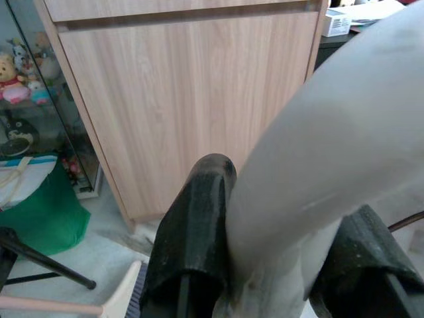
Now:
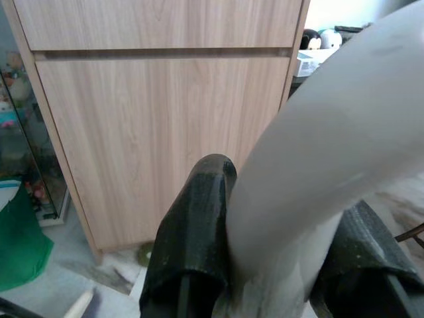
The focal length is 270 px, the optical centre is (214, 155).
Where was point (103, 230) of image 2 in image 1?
[133, 201]
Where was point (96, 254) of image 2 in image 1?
[129, 223]
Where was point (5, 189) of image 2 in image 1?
[44, 163]
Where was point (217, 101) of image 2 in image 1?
[240, 65]
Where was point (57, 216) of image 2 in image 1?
[92, 189]
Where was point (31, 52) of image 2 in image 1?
[53, 23]
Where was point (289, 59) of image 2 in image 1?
[317, 13]
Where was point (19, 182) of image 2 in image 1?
[56, 157]
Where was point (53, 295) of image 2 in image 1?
[93, 260]
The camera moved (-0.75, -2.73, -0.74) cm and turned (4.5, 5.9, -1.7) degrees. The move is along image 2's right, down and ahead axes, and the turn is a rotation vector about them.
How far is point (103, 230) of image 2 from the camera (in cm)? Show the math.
Match in image 1: (133, 201)
Lens distortion: small
Corrected for the turn = (133, 201) rotated by (-4.5, -5.9, 1.7) degrees = (98, 222)
Disparity in y = 222 - 230 = -8 px, too small to triangulate
Depth ≈ 79.1 cm
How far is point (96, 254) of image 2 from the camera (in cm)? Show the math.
Match in image 1: (129, 223)
Lens distortion: small
Corrected for the turn = (129, 223) rotated by (-4.5, -5.9, 1.7) degrees = (92, 246)
Disparity in y = 246 - 254 = -8 px, too small to triangulate
Depth ≈ 84.0 cm
